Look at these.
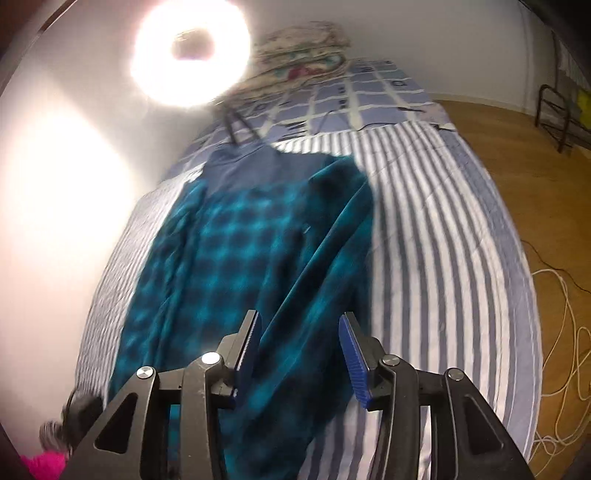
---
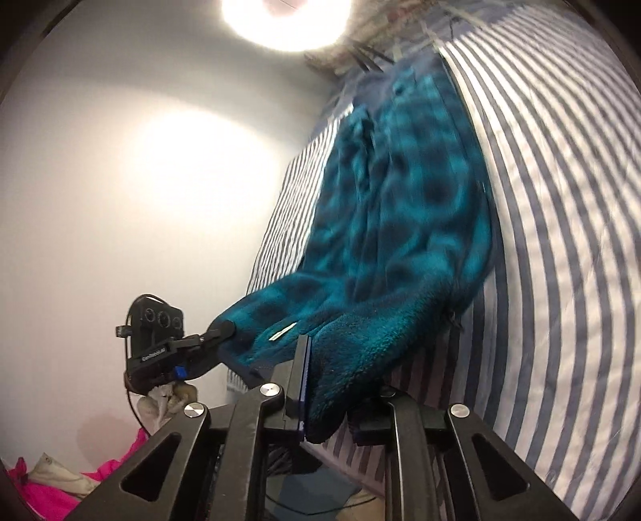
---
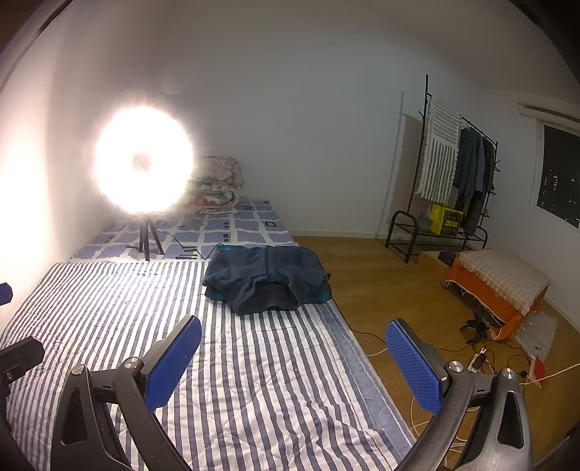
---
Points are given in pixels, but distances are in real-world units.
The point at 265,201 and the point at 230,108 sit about 80.5 cm from each other.
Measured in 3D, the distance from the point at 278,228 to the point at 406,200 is 169.6 cm.
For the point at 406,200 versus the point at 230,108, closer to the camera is the point at 230,108.
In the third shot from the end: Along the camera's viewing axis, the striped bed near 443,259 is 24.3 cm out.
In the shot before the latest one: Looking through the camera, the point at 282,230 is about 58.6 cm away.
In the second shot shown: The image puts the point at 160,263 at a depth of 54.5 cm.
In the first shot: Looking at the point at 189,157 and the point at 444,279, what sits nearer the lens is the point at 444,279.
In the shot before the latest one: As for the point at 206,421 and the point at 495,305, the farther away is the point at 495,305.
